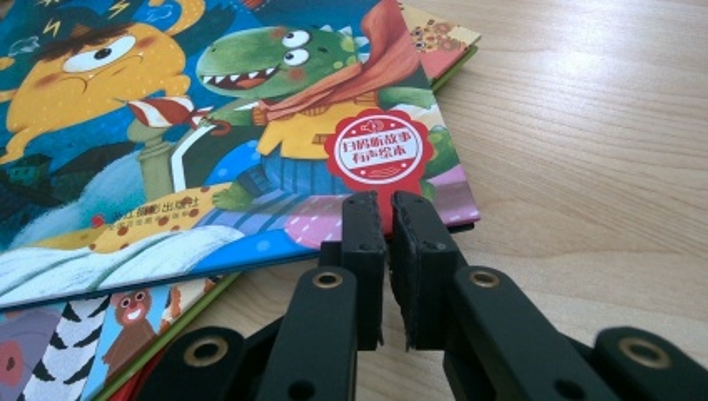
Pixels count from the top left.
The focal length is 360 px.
Looking through the camera, the point at (667, 60) is about 0.170m away.
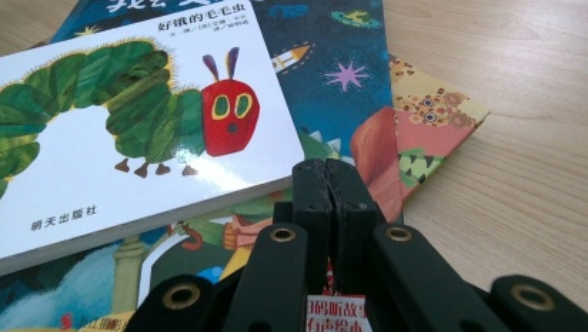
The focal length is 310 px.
Looking through the camera, the point at (570, 46) is about 0.185m away.
